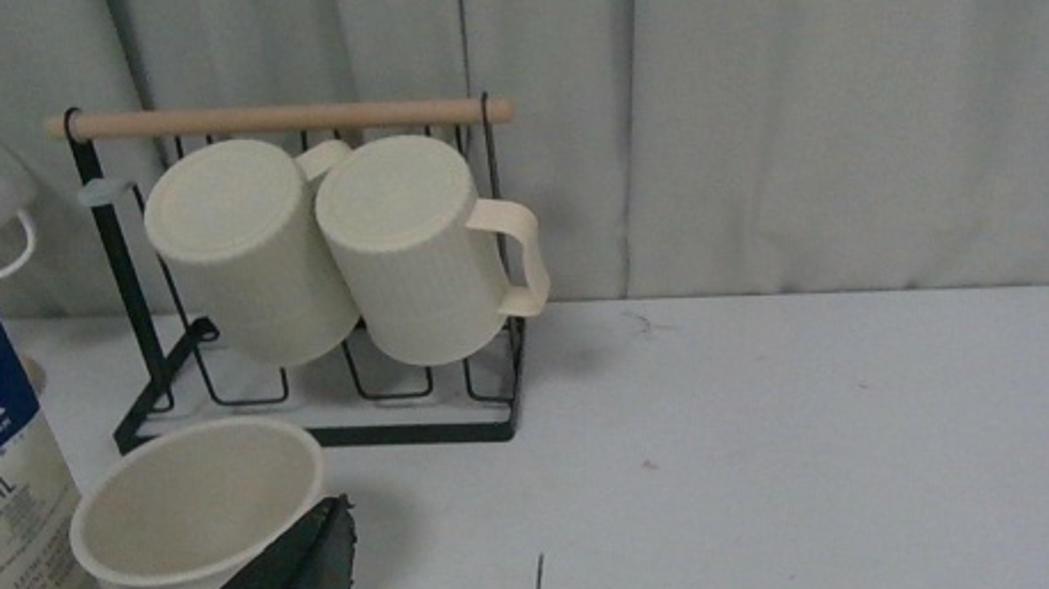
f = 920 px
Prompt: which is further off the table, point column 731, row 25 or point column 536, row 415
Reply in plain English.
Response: Point column 731, row 25 is higher.

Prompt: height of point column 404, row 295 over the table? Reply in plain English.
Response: Its height is 11.1 cm.

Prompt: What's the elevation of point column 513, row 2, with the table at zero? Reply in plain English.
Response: Its height is 21.3 cm.

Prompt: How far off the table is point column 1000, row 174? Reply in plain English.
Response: Its height is 9.5 cm.

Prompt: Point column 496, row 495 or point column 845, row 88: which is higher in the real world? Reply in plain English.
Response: Point column 845, row 88 is higher.

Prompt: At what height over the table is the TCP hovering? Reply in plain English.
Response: The tips are 26.0 cm up.

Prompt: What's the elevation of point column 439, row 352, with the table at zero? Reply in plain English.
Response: Its height is 6.7 cm.

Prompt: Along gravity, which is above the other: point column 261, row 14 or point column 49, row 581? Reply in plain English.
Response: Point column 261, row 14 is higher.

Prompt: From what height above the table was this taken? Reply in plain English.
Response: The camera is at 33.1 cm.

